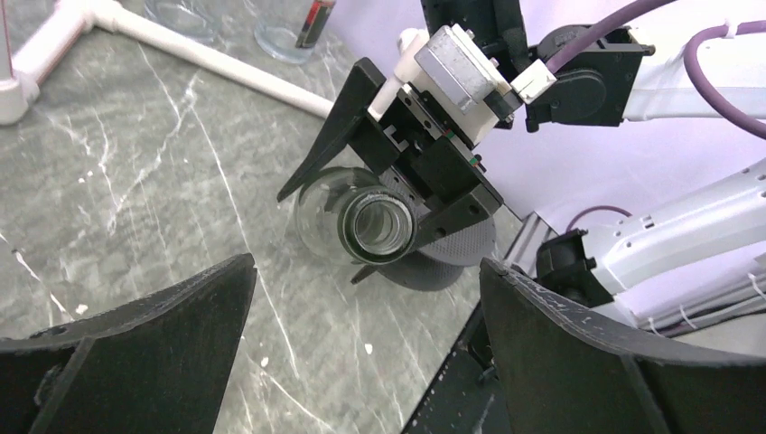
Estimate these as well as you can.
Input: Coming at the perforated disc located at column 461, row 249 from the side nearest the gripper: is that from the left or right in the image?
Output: left
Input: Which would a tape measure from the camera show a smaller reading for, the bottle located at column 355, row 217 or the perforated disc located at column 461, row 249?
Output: the bottle
